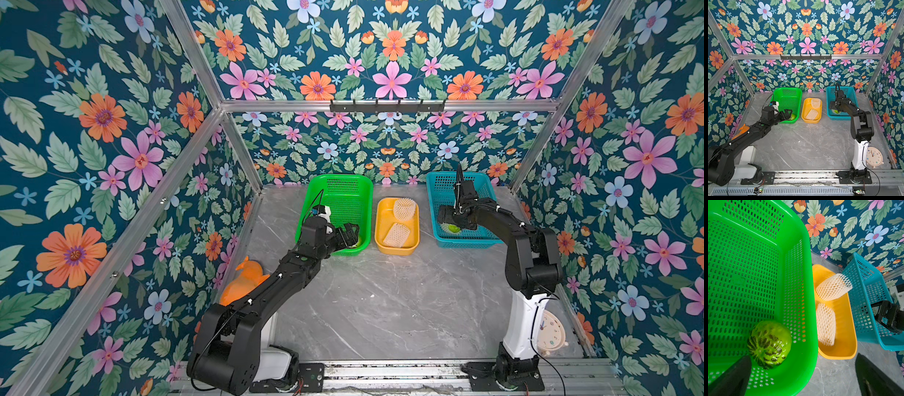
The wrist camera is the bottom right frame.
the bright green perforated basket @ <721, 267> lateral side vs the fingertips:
Left
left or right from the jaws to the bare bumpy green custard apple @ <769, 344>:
Left
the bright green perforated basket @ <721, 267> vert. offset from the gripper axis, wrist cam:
Up 3.8 cm
